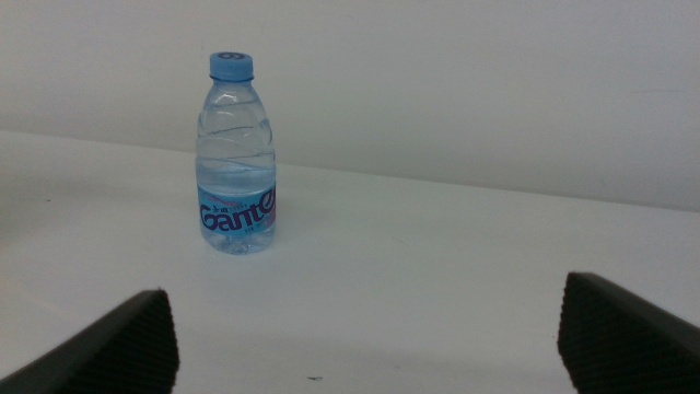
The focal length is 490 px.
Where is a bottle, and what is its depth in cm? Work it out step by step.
Pixel: (234, 131)
Endpoints: (197, 153), (273, 153)
Size in the image = 273 − 197 = 76 px
Physical size ≈ 6.0 cm
Distance from the camera = focal length × physical size ÷ size in the image = 490 × 6.0 ÷ 76 = 38.7 cm
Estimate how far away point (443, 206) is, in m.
0.56
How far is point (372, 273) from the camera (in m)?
0.43
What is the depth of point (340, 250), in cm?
46.0
